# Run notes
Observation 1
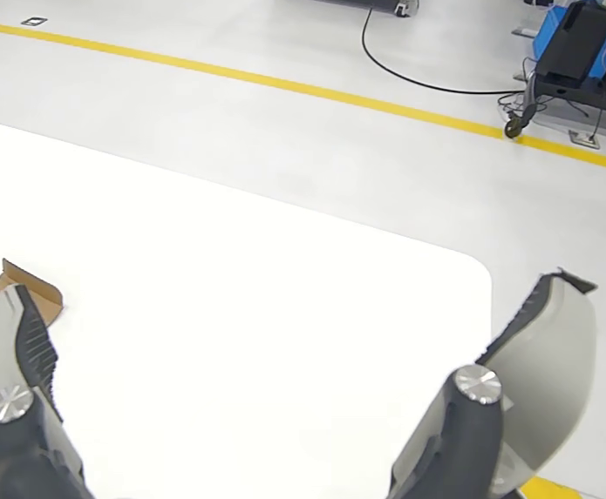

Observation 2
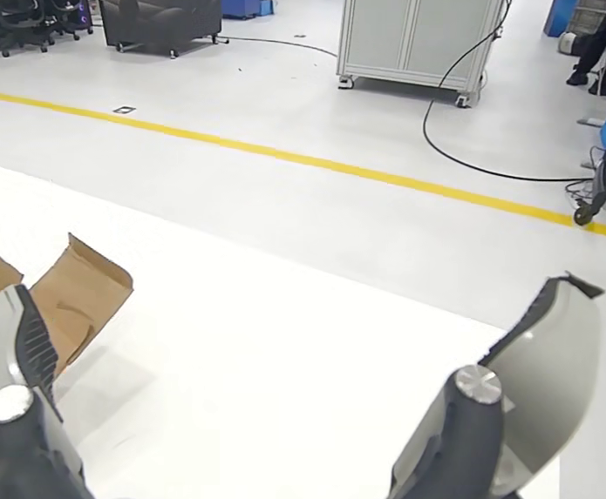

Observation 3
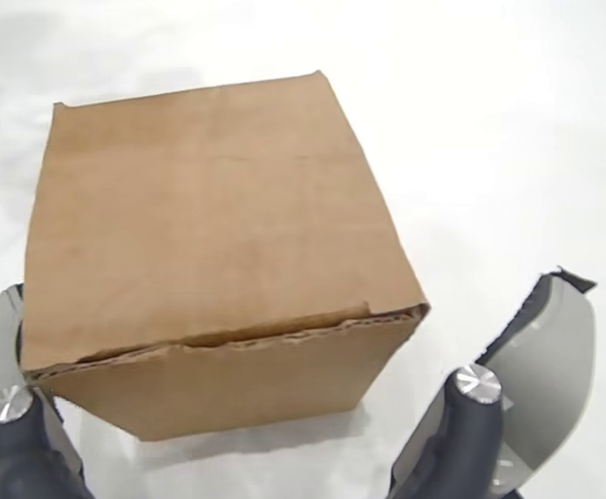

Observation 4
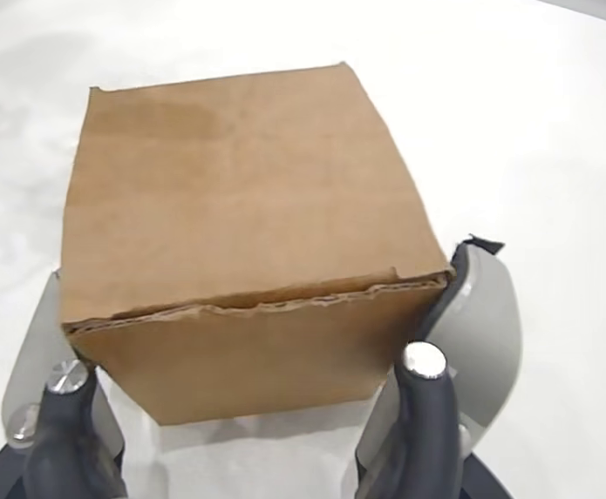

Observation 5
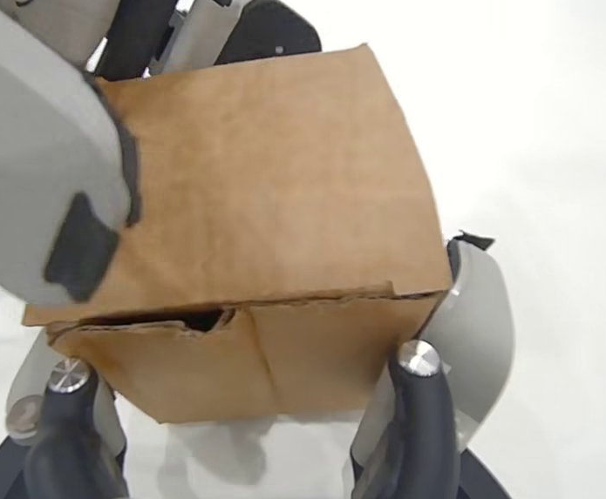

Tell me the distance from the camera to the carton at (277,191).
0.089 metres
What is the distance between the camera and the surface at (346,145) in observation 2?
2.421 metres
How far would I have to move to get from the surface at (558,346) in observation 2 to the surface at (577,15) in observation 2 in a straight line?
5.963 metres
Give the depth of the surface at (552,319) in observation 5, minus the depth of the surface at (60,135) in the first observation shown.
-1.427 metres
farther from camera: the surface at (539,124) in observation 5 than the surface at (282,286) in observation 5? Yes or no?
yes
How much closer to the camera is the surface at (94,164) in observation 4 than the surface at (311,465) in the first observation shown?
0.216 metres
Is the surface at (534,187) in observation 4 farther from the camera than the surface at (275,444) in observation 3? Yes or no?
yes
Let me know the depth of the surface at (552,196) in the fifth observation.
0.206 metres
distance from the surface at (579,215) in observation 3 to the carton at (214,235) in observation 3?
0.198 metres
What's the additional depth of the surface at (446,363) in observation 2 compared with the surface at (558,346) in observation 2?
0.367 metres
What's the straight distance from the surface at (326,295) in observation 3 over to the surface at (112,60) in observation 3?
0.261 metres
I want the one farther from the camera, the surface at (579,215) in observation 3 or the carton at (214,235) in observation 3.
the surface at (579,215) in observation 3
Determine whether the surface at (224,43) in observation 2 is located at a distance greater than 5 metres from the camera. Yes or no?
no
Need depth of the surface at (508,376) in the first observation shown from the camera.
0.081 metres
